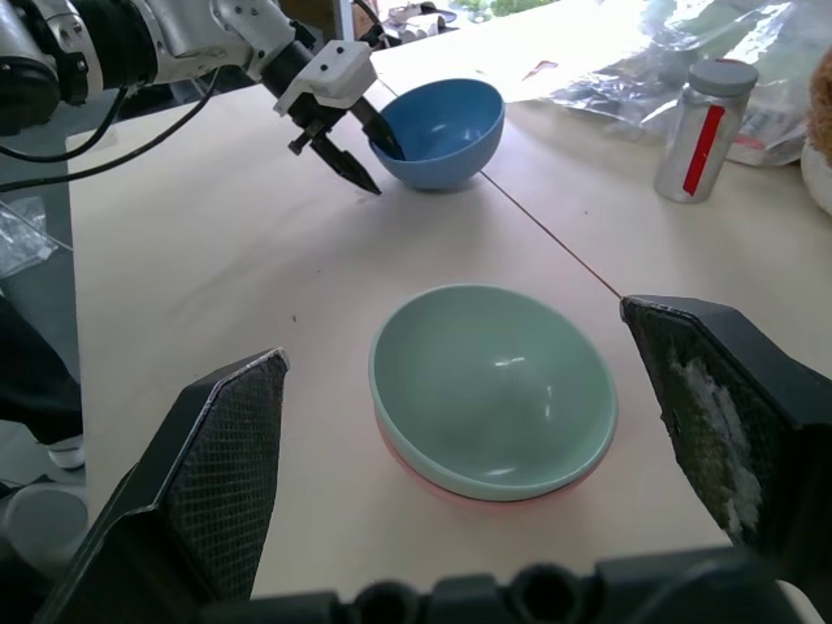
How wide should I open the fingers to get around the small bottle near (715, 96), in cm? 4.7
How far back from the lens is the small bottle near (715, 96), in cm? 39.3
